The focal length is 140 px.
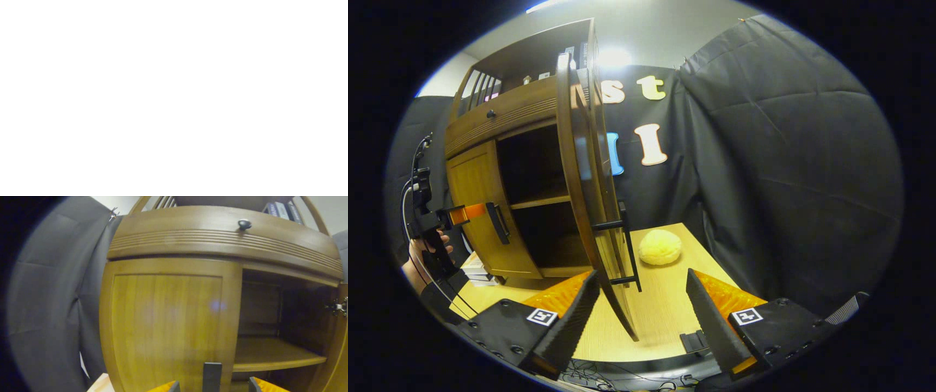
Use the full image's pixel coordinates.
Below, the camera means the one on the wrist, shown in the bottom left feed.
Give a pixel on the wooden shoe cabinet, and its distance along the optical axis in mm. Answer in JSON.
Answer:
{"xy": [218, 242], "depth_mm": 237}

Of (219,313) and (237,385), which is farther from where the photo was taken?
(237,385)

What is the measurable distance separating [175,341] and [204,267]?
0.15 metres

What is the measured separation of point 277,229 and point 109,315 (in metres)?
0.41

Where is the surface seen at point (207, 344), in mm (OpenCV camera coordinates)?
(56, 100, 225)

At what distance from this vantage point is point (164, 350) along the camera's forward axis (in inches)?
9.56

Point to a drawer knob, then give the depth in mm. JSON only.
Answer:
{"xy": [244, 223], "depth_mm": 217}

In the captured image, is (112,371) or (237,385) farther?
(237,385)

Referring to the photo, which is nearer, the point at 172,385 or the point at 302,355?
the point at 172,385

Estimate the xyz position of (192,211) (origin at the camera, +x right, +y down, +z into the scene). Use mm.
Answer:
(23, -206, 258)

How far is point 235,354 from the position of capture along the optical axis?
11.42 inches

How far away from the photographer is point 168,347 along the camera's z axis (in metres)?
0.24

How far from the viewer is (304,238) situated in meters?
0.19

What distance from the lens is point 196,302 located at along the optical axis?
0.24 m

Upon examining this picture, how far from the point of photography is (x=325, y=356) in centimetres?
15.8

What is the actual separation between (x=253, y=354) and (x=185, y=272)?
282mm

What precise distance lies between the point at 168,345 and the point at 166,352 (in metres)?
0.02

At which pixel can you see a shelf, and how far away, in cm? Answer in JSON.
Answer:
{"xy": [270, 354], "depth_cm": 26.5}

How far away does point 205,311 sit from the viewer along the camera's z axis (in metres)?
0.23

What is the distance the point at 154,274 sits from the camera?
257mm
